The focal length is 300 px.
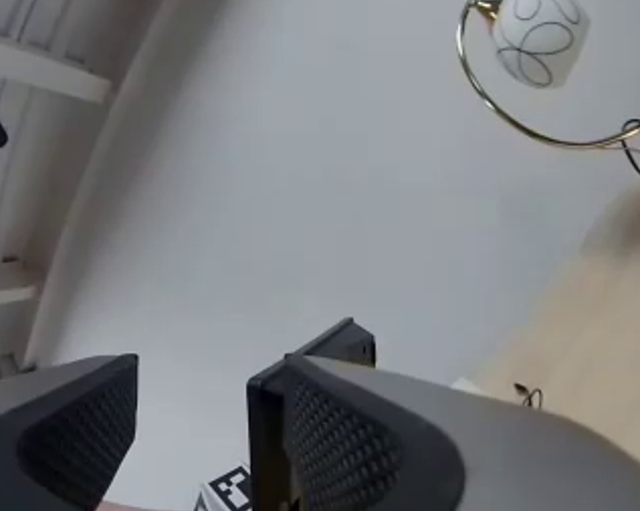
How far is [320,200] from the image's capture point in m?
1.139

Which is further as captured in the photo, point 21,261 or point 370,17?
point 21,261

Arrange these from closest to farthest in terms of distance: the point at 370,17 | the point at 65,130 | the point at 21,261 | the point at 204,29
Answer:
the point at 370,17
the point at 204,29
the point at 65,130
the point at 21,261

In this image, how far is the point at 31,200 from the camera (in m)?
1.462

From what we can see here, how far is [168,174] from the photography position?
4.329 feet

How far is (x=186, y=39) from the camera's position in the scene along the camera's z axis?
1.188 meters

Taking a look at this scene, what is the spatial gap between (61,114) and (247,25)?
1.317 m

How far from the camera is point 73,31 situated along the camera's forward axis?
100.9 cm

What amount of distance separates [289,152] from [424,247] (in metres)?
0.591

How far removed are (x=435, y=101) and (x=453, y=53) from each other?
7.37 inches

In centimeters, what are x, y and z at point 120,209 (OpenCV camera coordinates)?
(-110.7, -23.7, 144.5)

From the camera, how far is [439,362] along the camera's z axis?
110.1 cm

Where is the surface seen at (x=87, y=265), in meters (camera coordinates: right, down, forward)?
(-1.471, 0.123, 1.602)

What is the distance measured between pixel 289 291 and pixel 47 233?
71.07 inches

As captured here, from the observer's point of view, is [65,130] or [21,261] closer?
[65,130]

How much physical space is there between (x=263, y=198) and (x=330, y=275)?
0.395m

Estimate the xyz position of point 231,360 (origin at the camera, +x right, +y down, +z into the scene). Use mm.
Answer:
(-377, 488, 1344)

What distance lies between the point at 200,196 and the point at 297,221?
475 millimetres

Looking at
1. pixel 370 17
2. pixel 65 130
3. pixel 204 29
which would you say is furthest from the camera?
pixel 65 130

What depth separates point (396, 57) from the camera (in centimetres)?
98.4

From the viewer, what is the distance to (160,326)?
4.761 feet

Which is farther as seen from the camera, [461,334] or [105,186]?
[105,186]

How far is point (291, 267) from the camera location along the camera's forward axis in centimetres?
120.3
